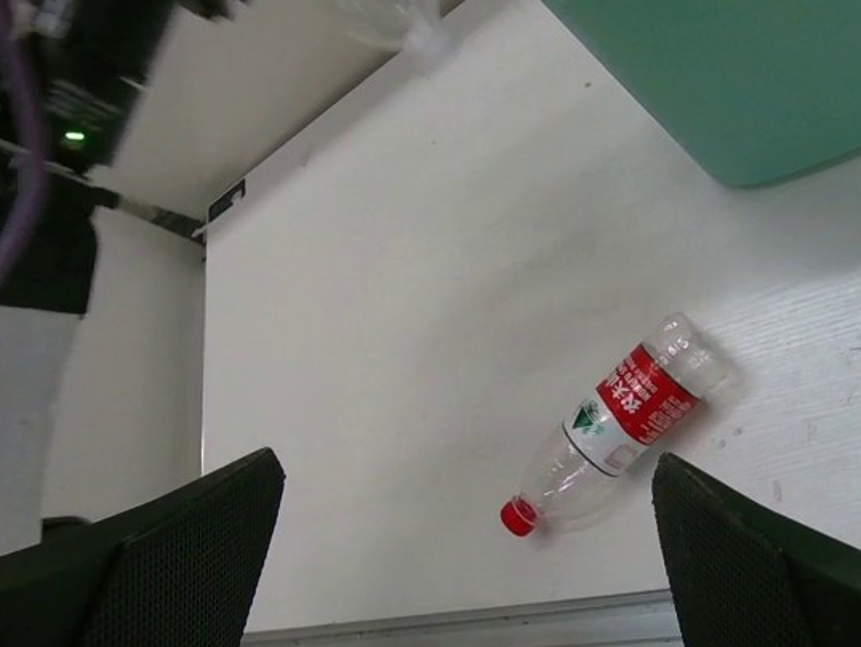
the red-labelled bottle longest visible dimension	22.1 centimetres
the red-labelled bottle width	6.0 centimetres
